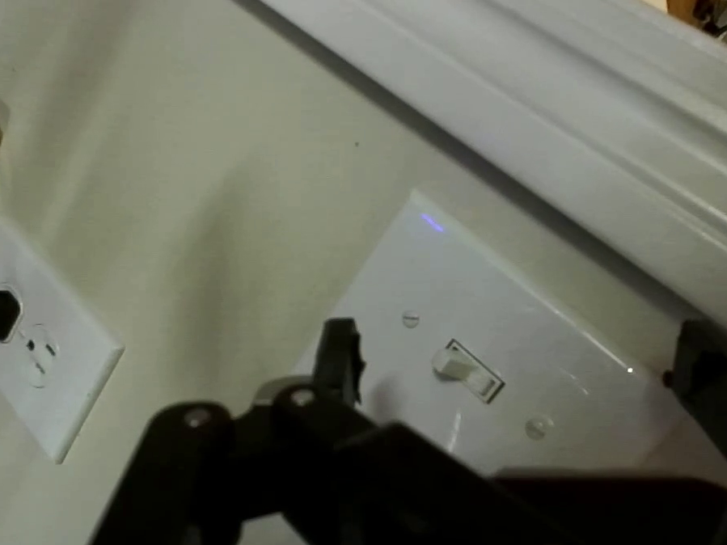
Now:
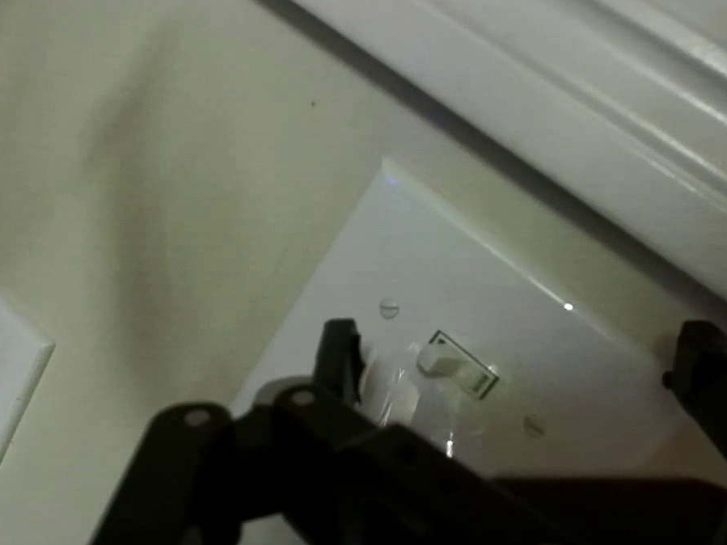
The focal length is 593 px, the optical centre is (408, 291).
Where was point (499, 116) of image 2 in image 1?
[509, 152]
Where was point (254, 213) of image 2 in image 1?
[301, 236]
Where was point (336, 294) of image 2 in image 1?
[366, 306]
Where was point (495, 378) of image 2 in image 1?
[501, 383]
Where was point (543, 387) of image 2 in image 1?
[544, 394]
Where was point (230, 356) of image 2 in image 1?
[271, 361]
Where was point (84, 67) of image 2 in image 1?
[173, 113]
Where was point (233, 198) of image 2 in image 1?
[285, 222]
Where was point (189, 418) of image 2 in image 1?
on the gripper
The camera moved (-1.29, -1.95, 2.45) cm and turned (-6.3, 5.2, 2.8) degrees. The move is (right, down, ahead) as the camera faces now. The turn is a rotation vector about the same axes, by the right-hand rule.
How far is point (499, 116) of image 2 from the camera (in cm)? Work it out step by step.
Match in image 1: (509, 152)
Lens distortion: small
Without the rotation = (509, 152) rotated by (6.3, -5.2, -2.8) degrees = (448, 79)
Disparity in x = 448 - 499 = -51 px
Pixels from centre = 448 - 408 = 40 px
Depth = (focal length · move right - pixels from centre · move ahead) / disparity = (593 · (-1.29) - 40 · 2.45) / (-51) = (-764.97 - 98) / (-51) = -862.97 / (-51) = 16.9 cm
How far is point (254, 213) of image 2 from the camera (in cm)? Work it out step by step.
Match in image 1: (301, 236)
Lens distortion: small
Without the rotation = (301, 236) rotated by (6.3, -5.2, -2.8) degrees = (238, 174)
Disparity in y = 174 - 213 = -39 px
Pixels from centre = 174 - 291 = -117 px
Depth = (focal length · move down - pixels from centre · move ahead) / disparity = (593 · (-1.95) - (-117) · 2.45) / (-39) = (-1156.35 - (-286.65)) / (-39) = -869.7 / (-39) = 22.3 cm
